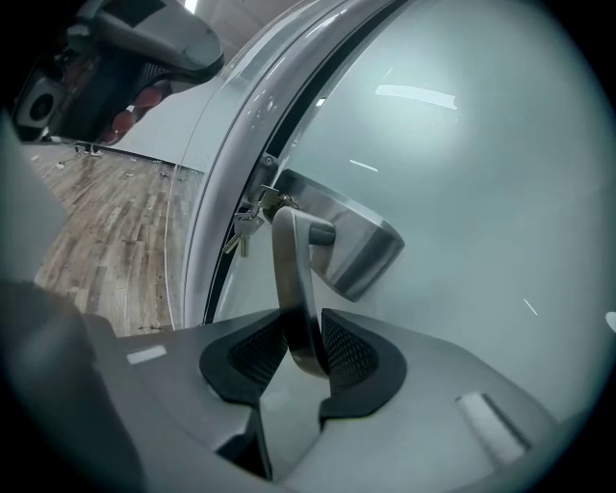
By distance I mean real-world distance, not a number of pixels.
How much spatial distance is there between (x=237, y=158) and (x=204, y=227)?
0.341 ft

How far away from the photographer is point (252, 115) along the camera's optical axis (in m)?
0.11

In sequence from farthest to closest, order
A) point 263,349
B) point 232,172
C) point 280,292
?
1. point 232,172
2. point 280,292
3. point 263,349

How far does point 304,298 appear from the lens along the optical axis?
0.09 meters

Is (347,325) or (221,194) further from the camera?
(221,194)

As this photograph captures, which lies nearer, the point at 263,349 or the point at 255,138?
the point at 263,349

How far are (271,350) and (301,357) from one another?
26 millimetres

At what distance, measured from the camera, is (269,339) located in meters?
0.08

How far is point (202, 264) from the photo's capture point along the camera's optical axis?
0.662 feet

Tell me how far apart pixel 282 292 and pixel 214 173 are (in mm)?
163

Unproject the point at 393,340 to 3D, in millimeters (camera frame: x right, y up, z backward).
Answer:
(42, -49, -58)

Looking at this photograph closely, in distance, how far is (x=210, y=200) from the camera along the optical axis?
157 millimetres

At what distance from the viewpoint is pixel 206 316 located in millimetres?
265

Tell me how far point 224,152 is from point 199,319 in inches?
13.52

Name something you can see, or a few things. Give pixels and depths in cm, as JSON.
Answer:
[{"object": "handle", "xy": [292, 280], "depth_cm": 9.6}]

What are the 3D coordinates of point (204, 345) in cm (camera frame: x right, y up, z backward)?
(-4.8, -4.8, -5.0)

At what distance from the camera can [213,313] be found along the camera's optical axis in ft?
0.88

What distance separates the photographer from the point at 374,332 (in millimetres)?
67
